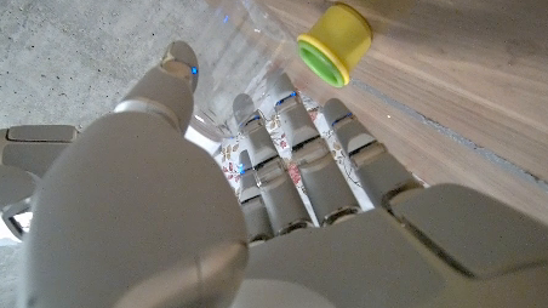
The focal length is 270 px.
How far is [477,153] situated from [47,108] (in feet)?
2.78

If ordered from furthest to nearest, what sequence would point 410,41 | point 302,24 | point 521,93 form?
point 302,24 → point 410,41 → point 521,93

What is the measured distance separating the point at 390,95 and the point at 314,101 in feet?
1.31

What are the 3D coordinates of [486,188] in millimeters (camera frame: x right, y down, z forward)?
(218, 34, 312)

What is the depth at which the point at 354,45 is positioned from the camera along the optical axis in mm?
216

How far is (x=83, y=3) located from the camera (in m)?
0.57

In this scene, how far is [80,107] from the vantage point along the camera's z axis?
671 millimetres

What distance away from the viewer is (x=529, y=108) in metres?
0.17

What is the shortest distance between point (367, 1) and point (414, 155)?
0.28m

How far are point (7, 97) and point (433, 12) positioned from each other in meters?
0.83

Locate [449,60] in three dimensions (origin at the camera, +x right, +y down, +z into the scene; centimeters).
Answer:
(10.5, -5.2, 18.3)

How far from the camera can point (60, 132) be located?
0.20 metres

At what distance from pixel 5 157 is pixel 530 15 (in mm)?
300

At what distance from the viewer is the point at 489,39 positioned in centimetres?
14.9

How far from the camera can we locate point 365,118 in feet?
1.47

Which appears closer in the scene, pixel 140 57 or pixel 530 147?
pixel 530 147

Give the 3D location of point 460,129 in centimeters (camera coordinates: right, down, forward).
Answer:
(15.1, -1.8, 24.8)

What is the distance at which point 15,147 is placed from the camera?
6.88 inches

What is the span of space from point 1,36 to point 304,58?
0.68 meters

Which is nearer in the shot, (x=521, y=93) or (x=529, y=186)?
(x=521, y=93)

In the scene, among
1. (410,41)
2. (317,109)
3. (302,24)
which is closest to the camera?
(410,41)

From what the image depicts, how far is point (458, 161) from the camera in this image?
309 millimetres
